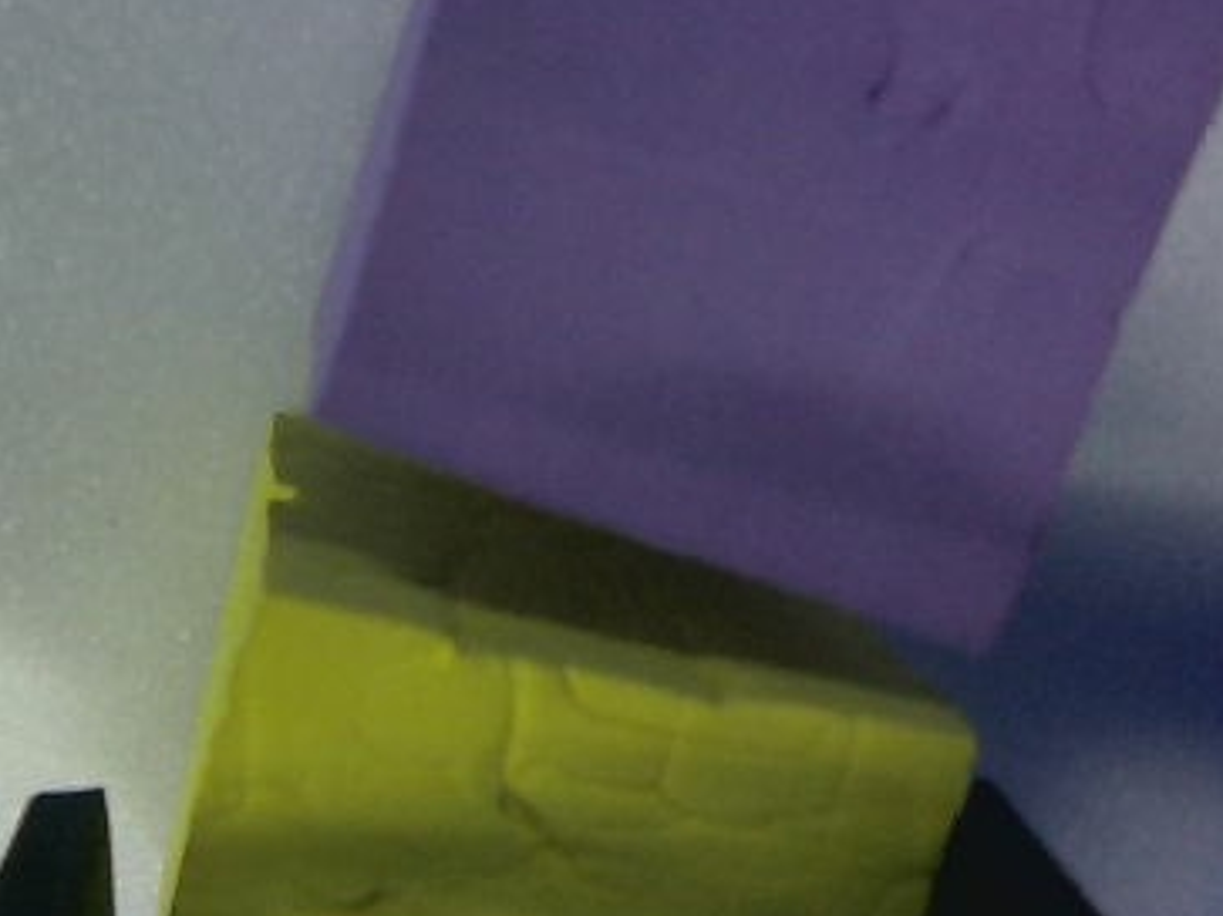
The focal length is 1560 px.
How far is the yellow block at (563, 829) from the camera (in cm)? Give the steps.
True size ≈ 6.2 cm
Edge pixels: (208, 754), (920, 906)
Size in the image = √((920 - 208)² + (906 - 754)²) = 728 px
Distance from the camera = focal length × true size / size in the image = 1560 × 6.2 / 728 = 13.3 cm
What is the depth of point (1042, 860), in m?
0.127
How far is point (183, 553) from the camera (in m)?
0.183
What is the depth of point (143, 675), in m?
0.185
